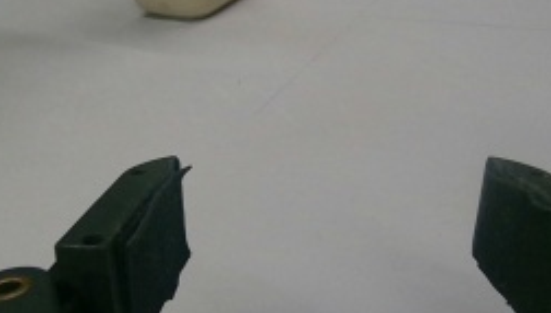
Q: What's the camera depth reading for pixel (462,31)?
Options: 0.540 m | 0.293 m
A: 0.293 m
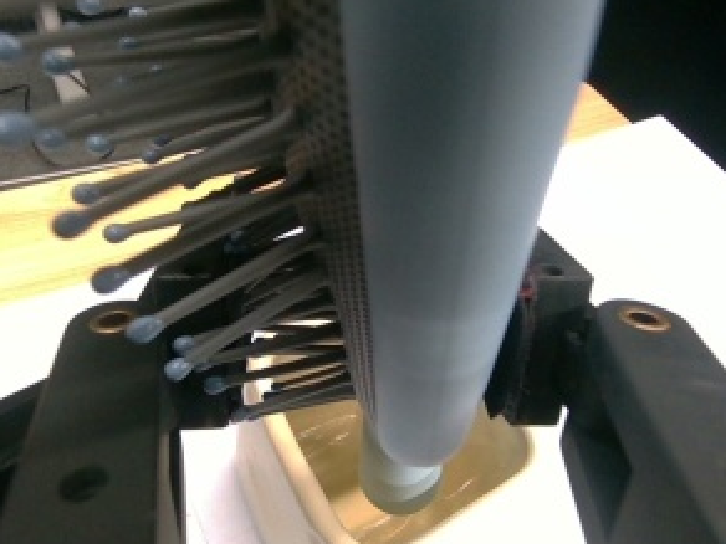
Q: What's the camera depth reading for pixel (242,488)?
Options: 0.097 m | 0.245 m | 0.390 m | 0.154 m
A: 0.245 m
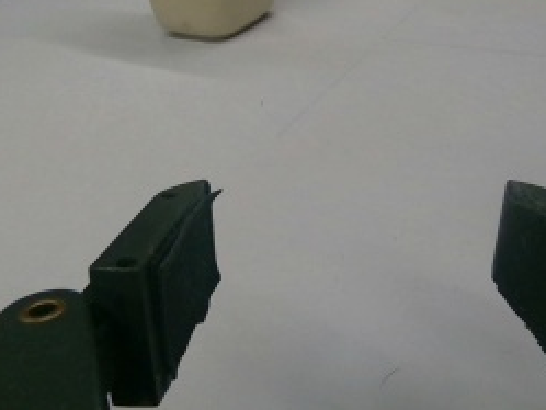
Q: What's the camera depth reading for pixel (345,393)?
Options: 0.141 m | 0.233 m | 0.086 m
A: 0.141 m
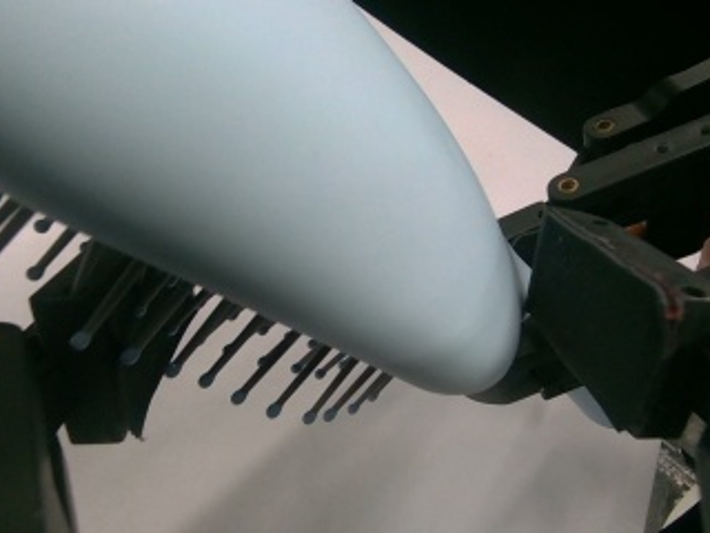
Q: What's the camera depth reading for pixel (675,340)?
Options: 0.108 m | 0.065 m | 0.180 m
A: 0.065 m
